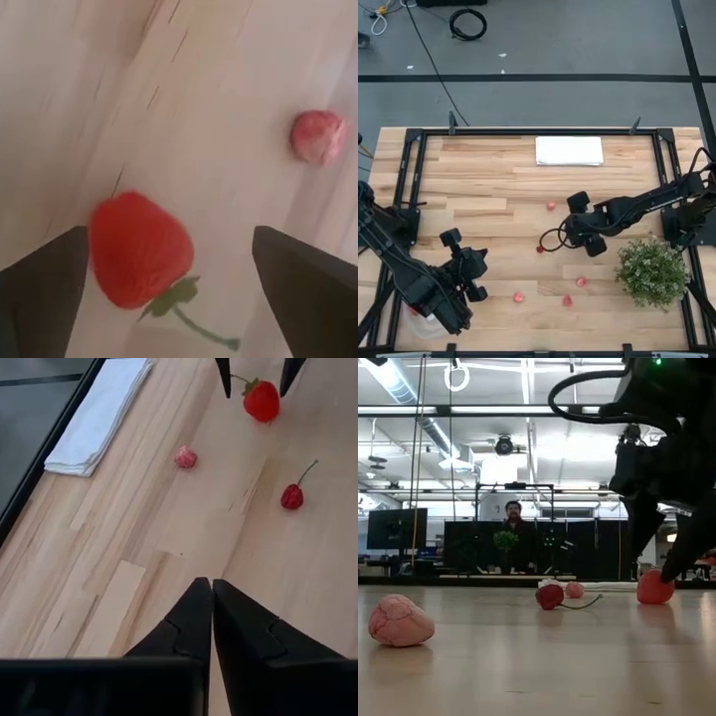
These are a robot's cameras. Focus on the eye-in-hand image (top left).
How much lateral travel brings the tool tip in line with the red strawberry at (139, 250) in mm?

left by 12 millimeters

